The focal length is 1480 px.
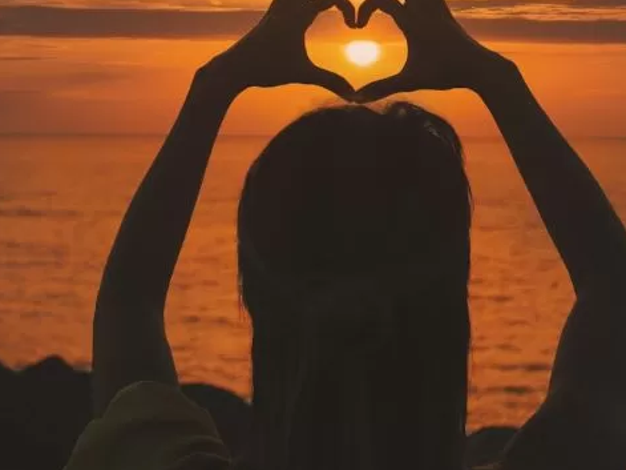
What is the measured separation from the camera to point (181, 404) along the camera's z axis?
221cm

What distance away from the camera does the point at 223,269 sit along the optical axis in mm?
40306

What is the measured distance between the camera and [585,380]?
2.14m

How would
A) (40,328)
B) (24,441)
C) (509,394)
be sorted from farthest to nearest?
(40,328)
(509,394)
(24,441)

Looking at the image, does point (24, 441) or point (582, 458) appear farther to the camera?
point (24, 441)

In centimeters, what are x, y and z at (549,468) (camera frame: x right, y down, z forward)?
(33, 32, 205)

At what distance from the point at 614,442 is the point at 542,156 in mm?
452

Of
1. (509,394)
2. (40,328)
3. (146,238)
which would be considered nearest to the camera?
(146,238)

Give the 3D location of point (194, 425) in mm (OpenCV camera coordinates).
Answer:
(-173, 278, 2192)

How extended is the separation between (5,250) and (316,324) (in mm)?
45464

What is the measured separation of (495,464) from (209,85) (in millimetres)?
769

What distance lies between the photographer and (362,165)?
1939 millimetres

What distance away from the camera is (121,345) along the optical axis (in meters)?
2.37

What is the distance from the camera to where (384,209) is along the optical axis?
1.96m

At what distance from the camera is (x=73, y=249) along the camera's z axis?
156 ft

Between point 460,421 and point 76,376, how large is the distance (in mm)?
10391

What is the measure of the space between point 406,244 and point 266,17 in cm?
55

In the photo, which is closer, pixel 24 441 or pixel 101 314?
pixel 101 314

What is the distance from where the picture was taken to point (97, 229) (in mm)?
55865

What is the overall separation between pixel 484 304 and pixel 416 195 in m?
30.5

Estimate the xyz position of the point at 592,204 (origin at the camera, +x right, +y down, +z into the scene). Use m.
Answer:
(0.43, -0.05, 2.25)

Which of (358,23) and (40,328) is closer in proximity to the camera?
(358,23)

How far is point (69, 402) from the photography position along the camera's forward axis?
11.6 m
